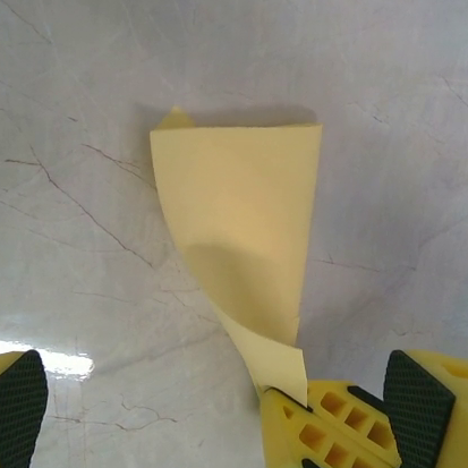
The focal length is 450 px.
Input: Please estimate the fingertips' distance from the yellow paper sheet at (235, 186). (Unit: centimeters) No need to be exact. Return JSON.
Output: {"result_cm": 10}
